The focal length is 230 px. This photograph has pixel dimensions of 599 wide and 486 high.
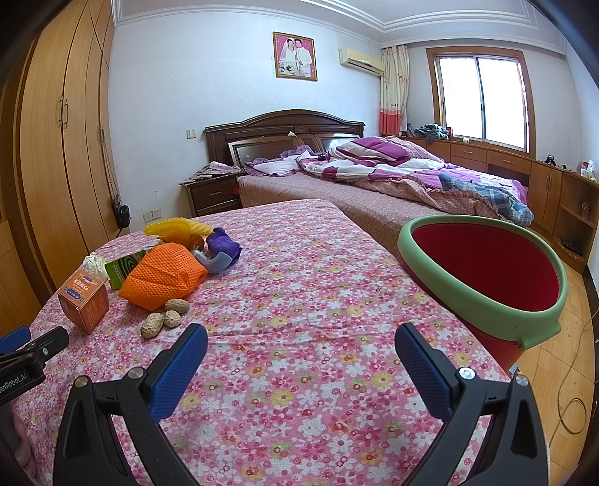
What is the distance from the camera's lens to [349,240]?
296 mm

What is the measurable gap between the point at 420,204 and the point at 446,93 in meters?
3.243

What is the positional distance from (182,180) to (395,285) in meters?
2.166

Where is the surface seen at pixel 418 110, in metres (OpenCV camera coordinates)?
(1.825, -2.301, 2.646)

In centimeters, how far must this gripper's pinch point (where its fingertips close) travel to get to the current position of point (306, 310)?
5.8

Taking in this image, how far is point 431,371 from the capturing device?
6.9 cm

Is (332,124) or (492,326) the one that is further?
(332,124)

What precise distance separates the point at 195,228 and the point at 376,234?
657 mm

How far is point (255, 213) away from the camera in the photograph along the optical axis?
0.450 meters

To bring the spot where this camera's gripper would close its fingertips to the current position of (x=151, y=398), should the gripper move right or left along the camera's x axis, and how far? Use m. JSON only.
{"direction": "left", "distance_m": 0.051}

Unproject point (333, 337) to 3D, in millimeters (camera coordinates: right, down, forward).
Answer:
(23, 56, 158)

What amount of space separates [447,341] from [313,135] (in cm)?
267.3

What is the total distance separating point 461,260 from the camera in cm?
31.7

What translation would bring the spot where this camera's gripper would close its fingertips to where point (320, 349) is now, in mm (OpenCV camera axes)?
(12, 25, 20)

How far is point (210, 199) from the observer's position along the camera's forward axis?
5.738 ft

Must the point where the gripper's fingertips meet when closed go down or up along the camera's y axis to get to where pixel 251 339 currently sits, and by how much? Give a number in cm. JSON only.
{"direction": "down", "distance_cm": 2.3}

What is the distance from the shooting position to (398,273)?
211 mm

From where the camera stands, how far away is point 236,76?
1689 mm

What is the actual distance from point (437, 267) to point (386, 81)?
151.87 inches

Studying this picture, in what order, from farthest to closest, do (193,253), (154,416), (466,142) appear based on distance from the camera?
(466,142) > (193,253) > (154,416)

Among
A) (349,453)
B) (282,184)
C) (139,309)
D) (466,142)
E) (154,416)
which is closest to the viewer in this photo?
(154,416)

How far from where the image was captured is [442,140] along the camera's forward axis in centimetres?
231.1

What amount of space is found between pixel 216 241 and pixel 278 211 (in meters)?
0.192

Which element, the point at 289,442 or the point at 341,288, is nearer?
the point at 289,442

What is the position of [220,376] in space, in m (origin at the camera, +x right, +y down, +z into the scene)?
(-0.054, 0.079, 0.134)

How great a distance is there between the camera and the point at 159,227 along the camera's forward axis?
10.10 inches

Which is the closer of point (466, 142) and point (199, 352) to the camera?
point (199, 352)
